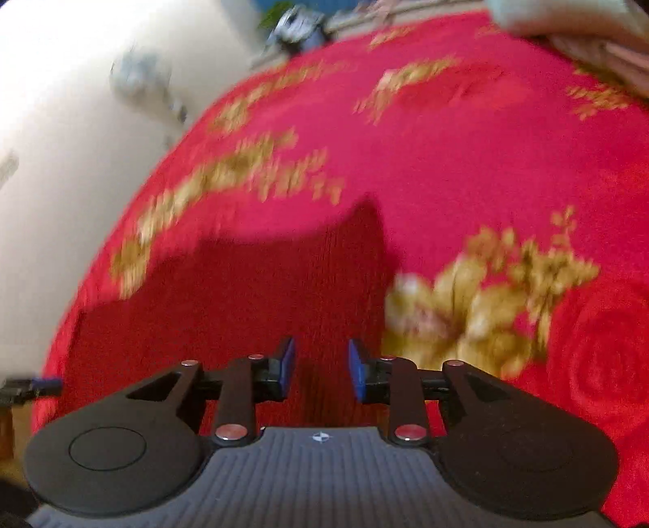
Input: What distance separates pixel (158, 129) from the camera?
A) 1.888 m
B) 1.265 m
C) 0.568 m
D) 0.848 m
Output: A) 1.888 m
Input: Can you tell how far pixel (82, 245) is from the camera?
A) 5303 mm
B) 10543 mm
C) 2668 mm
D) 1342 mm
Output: D) 1342 mm
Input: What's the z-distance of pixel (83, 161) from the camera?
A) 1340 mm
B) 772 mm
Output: A) 1340 mm
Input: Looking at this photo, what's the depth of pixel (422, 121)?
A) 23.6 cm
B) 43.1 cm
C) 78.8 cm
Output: B) 43.1 cm
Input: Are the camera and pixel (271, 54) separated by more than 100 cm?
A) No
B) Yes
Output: B) Yes
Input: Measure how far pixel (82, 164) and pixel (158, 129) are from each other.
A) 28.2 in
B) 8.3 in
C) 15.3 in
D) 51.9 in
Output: A) 28.2 in
